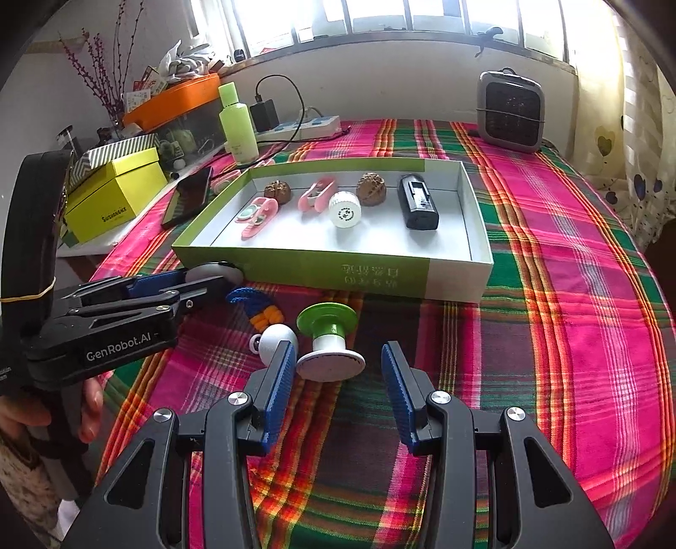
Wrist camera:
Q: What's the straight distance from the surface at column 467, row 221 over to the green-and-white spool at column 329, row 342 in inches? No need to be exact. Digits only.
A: 6
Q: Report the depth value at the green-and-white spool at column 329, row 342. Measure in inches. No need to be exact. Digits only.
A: 5
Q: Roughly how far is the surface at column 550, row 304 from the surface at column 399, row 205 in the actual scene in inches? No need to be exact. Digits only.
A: 6
